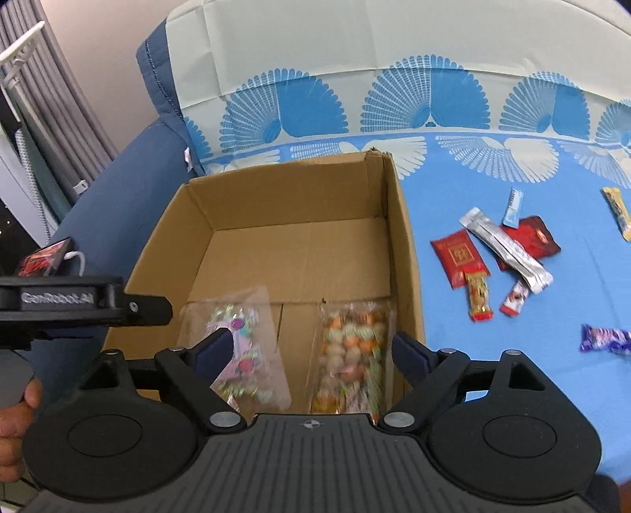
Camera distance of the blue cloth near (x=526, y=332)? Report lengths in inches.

Approximately 10.5 inches.

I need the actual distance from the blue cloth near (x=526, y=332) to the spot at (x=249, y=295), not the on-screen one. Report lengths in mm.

That's roughly 336 millimetres.

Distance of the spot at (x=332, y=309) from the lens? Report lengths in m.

It's about 0.323 metres away.

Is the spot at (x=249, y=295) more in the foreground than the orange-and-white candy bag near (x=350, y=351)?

nope

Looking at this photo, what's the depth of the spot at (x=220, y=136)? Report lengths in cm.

Roughly 56.1 centimetres from the viewpoint.

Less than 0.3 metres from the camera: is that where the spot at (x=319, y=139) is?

nope

